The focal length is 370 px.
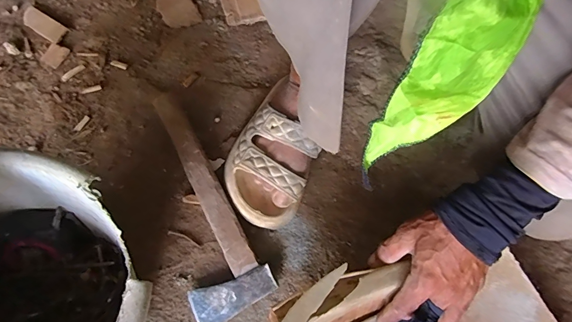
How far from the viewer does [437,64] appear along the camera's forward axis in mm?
183

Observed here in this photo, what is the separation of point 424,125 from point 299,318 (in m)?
0.215

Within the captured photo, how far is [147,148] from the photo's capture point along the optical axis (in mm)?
537

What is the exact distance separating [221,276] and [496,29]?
0.406m

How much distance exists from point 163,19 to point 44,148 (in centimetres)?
29.7

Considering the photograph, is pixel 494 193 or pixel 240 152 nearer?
pixel 494 193

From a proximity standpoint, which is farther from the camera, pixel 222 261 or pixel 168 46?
pixel 168 46

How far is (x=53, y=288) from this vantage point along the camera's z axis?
0.379 m

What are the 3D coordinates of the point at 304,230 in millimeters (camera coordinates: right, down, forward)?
(24, 94, 507)

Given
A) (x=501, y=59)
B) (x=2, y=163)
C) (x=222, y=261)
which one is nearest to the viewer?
(x=501, y=59)

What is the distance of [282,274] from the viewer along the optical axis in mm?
480

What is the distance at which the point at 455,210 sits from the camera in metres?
0.350

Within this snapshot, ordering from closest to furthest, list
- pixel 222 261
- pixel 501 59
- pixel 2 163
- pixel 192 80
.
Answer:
pixel 501 59
pixel 2 163
pixel 222 261
pixel 192 80

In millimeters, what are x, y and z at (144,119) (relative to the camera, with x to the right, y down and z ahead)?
(-216, -63, 557)

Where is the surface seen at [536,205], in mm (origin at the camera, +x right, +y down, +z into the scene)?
(221, 40, 346)

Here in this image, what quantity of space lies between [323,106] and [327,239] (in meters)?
0.248

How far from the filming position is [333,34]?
239mm

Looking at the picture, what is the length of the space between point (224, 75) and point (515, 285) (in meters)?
0.487

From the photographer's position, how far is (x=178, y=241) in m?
0.483

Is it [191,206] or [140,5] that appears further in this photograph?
[140,5]

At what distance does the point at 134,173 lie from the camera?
0.520m

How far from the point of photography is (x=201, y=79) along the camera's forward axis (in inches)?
23.70

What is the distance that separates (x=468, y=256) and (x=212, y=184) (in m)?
0.301
